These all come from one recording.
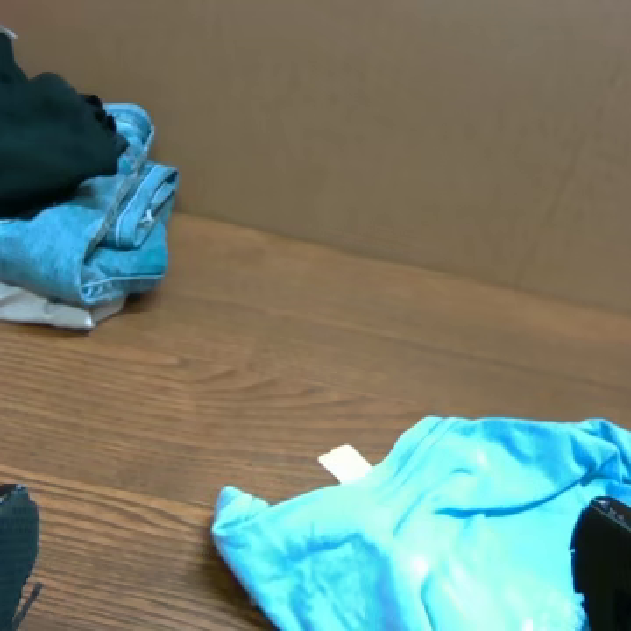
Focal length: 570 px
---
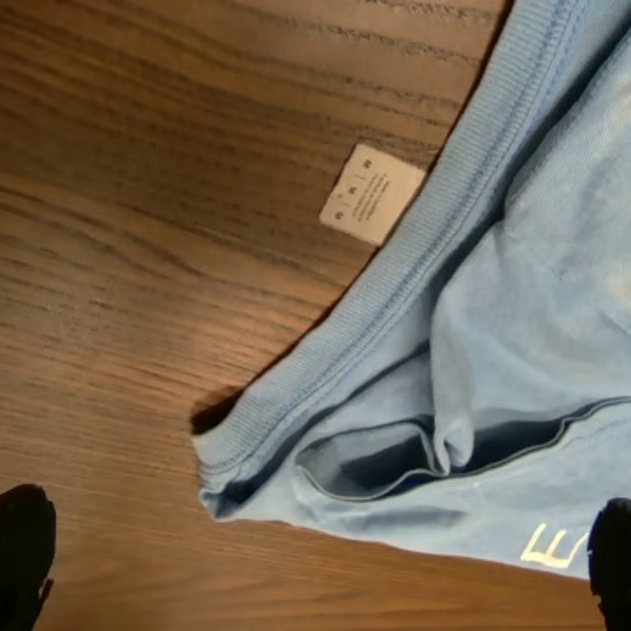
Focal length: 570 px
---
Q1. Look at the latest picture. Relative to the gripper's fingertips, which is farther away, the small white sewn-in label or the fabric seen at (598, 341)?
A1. The fabric

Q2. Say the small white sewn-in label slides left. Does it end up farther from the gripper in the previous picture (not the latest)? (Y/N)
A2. N

